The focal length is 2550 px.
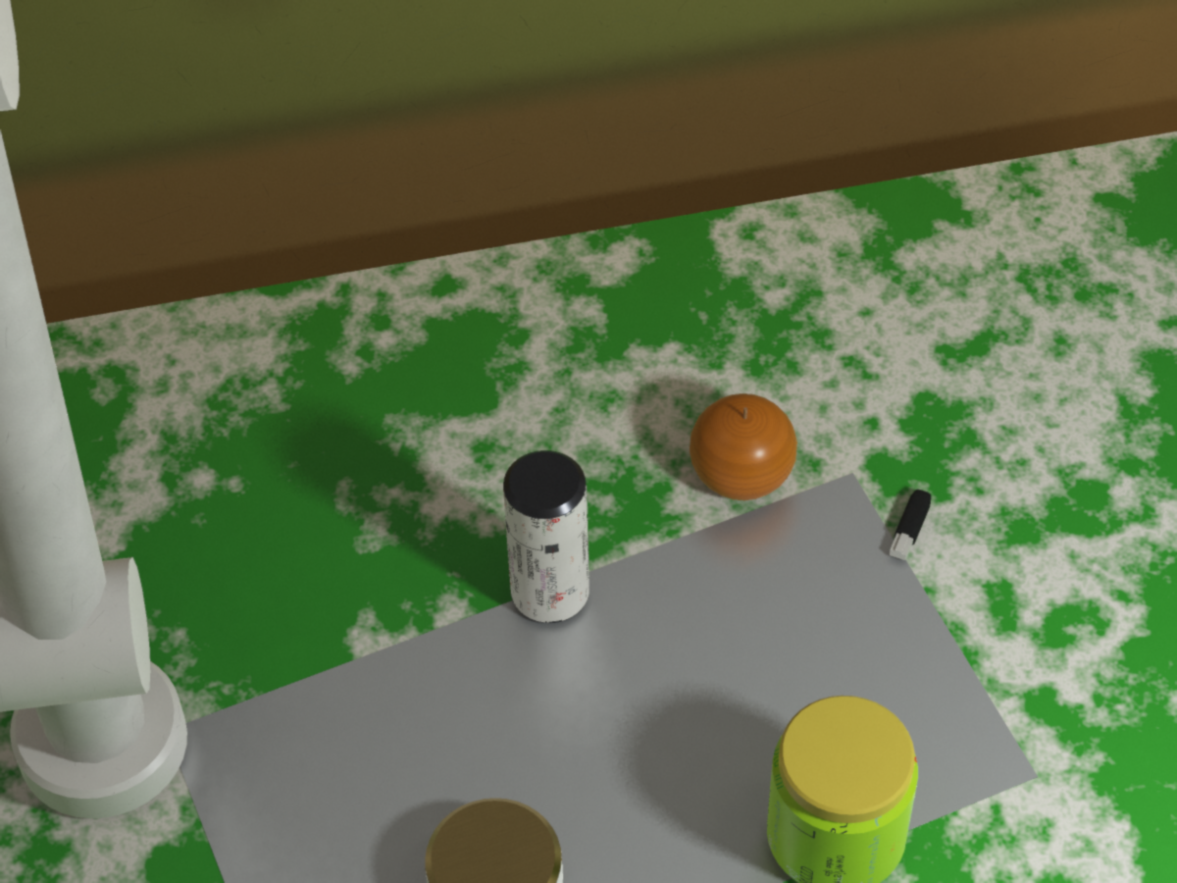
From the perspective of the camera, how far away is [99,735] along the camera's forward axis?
1.598m

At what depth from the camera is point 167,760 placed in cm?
163.1

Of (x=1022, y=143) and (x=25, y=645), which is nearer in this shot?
(x=25, y=645)

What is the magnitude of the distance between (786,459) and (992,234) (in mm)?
295

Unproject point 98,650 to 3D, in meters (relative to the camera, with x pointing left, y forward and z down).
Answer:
(0.292, 1.518, 0.125)

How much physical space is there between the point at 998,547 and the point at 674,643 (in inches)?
9.29

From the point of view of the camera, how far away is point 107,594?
152.4 cm

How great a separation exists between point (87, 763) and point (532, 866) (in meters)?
0.293

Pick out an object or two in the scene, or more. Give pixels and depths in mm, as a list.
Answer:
- jar (842, 792): 1520 mm
- plug (910, 523): 1744 mm

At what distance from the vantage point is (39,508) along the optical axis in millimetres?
1450

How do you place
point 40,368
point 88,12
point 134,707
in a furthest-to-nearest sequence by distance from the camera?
1. point 88,12
2. point 134,707
3. point 40,368

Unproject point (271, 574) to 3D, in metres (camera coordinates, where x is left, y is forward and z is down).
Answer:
(0.217, 1.746, 0.091)

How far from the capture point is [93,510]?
1.779m

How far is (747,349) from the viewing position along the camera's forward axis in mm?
1853

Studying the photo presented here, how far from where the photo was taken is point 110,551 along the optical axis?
1.759m

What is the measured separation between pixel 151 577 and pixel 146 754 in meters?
0.162

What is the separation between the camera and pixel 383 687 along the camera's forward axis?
1.692 meters

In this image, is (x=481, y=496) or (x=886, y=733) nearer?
(x=886, y=733)
